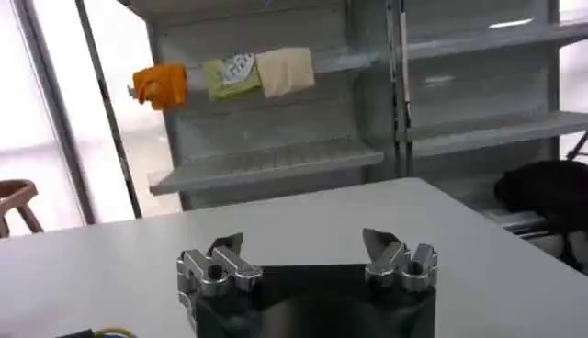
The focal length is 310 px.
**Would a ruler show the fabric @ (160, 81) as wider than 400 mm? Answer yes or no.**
no

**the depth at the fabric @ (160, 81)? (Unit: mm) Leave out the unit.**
1066

